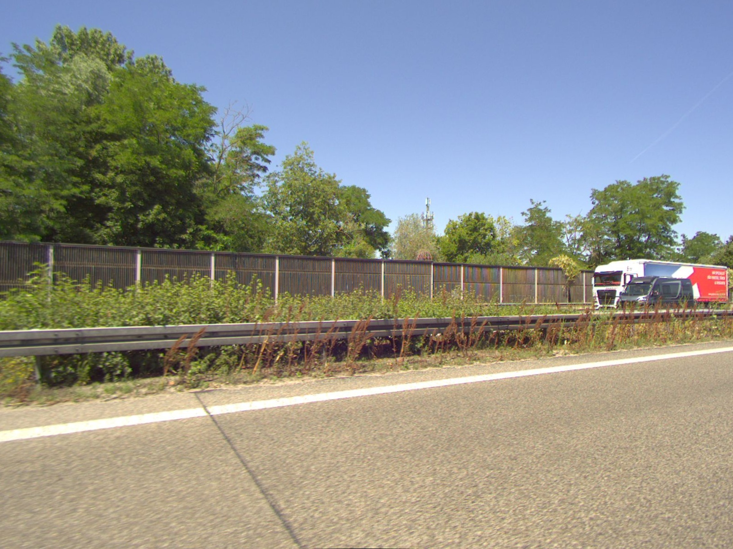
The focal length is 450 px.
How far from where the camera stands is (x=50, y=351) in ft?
19.0

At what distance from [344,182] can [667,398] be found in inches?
1585

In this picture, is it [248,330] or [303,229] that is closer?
[248,330]

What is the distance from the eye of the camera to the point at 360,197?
40899mm

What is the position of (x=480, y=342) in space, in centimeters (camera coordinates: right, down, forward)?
(245, 141, 966)

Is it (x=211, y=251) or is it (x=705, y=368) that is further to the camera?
(x=211, y=251)

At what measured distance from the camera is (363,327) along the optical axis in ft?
23.4

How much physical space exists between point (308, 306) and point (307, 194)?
1021 inches

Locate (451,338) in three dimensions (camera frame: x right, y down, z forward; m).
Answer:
(1.78, 1.30, 9.48)

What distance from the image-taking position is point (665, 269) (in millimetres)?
36723

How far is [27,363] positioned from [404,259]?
29.0 meters

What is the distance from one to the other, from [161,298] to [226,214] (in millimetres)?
22717

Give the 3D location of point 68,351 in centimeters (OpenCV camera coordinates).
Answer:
(-388, 96, 587)

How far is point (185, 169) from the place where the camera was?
30743 millimetres

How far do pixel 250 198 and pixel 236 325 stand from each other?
28828 mm

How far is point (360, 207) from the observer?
40570mm

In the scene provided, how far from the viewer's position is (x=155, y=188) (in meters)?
27.6

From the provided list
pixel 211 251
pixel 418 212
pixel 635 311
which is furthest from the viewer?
pixel 418 212

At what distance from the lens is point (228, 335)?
6.67m

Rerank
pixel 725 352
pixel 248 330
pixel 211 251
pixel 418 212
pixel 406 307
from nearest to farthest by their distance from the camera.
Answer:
pixel 248 330 < pixel 406 307 < pixel 725 352 < pixel 211 251 < pixel 418 212

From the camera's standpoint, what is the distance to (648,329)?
12573 mm

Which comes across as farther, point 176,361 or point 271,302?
point 271,302

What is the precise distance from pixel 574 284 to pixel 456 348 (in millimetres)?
41411
